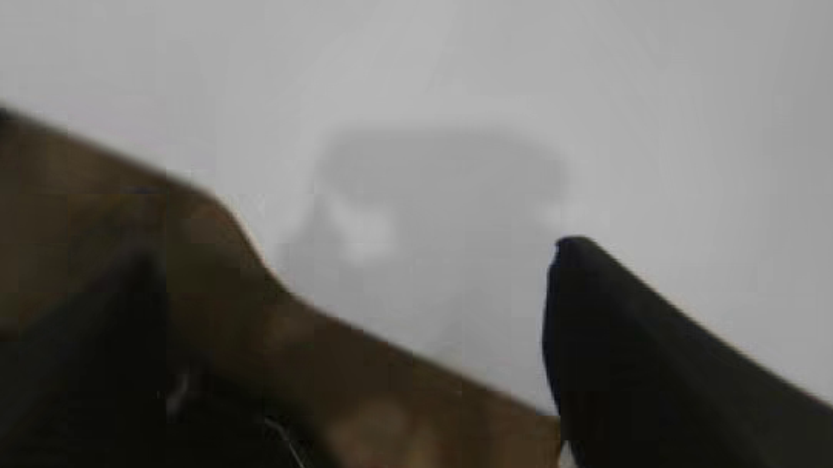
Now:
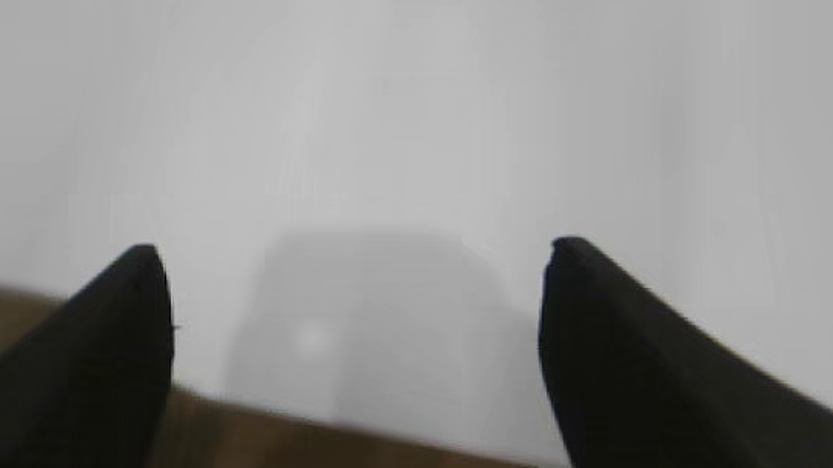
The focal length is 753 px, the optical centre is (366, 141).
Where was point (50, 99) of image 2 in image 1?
[167, 18]
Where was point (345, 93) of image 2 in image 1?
[468, 61]
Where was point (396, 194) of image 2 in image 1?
[505, 179]
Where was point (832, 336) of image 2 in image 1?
out of view
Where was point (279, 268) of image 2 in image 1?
[373, 234]
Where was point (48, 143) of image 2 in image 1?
[160, 65]
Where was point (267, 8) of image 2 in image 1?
out of view
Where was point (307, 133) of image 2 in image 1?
[421, 98]
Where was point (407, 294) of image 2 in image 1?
[500, 285]
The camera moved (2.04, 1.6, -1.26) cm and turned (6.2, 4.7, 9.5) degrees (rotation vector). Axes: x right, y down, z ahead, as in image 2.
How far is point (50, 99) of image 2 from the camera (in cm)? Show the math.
In image 1: (167, 18)
Lens distortion: small
Without the rotation = (167, 18) rotated by (-6.2, -4.7, -9.5) degrees = (90, 138)
Parallax in x = 90 − 50 = 40 px
Pixels from centre = 90 − 366 = -276 px
Depth = (focal length × move right − pixels from centre × move ahead) / parallax = (753 × 2.04 − (-276) × (-1.26)) / 40 = (1536.12 − 347.76) / 40 = 1188.36 / 40 = 29.7 cm
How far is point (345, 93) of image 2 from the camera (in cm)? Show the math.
In image 1: (468, 61)
Lens distortion: small
Without the rotation = (468, 61) rotated by (-6.2, -4.7, -9.5) degrees = (398, 132)
Parallax in x = 398 − 345 = 53 px
Pixels from centre = 398 − 366 = 32 px
Depth = (focal length × move right − pixels from centre × move ahead) / parallax = (753 × 2.04 − 32 × (-1.26)) / 53 = (1536.12 − (-40.32)) / 53 = 1576.44 / 53 = 29.7 cm
